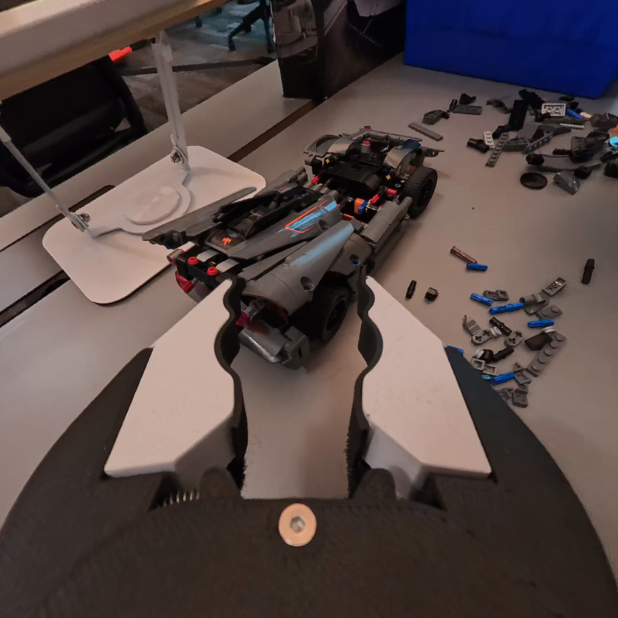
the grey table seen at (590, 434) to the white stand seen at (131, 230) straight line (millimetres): 416
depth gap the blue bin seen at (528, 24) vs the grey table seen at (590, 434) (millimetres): 181
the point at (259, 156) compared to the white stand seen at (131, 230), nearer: white stand seen at (131, 230)
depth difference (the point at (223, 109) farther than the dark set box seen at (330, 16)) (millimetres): 86
